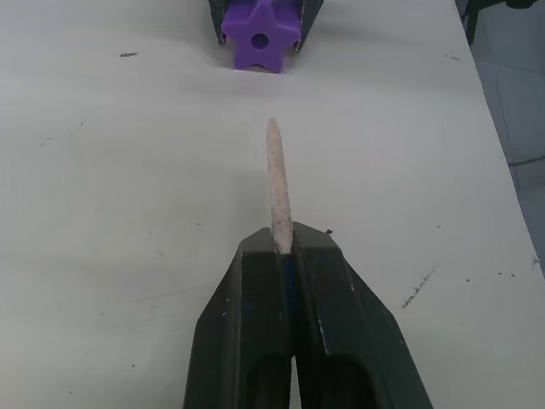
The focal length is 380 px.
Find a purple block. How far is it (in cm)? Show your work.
Pixel: (260, 19)
Edge pixels: (224, 16), (300, 26)
Size in the image = sqrt((300 - 224)**2 + (26 - 16)**2) = 77 px
Physical size ~ 3.2 cm
Distance from the camera = focal length * physical size / size in the image = 380 * 3.2 / 77 = 15.8 cm
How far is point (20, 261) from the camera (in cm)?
11.5
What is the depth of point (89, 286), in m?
0.11
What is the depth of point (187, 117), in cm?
15.4
